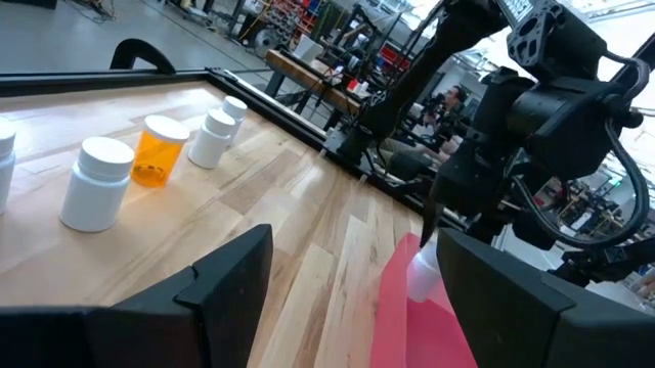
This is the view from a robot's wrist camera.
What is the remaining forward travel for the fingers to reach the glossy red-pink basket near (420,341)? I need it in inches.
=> 7.9 inches.
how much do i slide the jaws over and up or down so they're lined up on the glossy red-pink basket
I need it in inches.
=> Right by 3.7 inches, down by 9.6 inches.
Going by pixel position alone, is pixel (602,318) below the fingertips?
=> Yes.
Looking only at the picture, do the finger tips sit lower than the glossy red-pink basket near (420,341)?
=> No.
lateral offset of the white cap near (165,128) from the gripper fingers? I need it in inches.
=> Left by 7.0 inches.
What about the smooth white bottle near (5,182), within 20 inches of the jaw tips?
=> Yes.
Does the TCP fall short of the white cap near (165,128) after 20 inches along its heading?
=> No.
